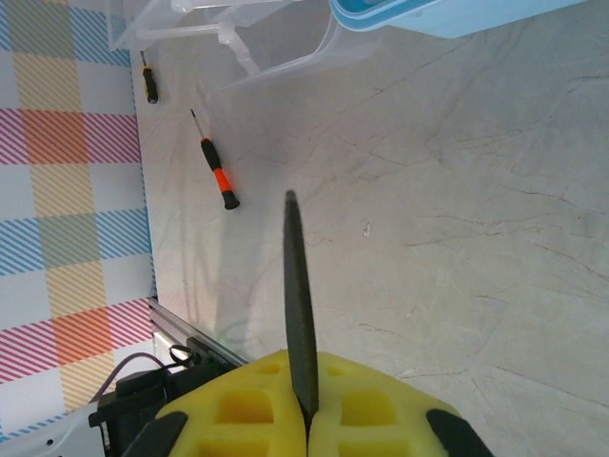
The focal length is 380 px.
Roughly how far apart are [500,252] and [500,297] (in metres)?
0.024

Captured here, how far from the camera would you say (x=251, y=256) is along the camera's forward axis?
0.392m

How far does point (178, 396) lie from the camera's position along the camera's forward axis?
426 millimetres

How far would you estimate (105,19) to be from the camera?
0.658m

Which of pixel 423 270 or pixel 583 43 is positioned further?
pixel 423 270

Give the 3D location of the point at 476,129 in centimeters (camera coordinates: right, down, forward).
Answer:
(9.1, -5.2, 19.2)

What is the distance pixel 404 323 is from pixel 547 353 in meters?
0.083

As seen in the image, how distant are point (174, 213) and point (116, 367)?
14.20 inches

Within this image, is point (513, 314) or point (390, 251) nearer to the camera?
point (513, 314)

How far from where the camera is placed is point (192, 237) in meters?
0.511

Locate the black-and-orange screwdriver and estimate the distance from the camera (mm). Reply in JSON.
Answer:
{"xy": [217, 176], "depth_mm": 405}

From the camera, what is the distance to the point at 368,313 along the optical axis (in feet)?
0.884

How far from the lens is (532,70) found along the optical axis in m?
0.169

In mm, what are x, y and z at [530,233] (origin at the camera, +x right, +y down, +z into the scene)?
(111, 2, 178)

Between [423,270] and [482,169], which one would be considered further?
[423,270]

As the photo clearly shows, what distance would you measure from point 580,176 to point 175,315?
588 mm

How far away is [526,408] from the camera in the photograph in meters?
0.190

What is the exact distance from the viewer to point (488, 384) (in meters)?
0.204
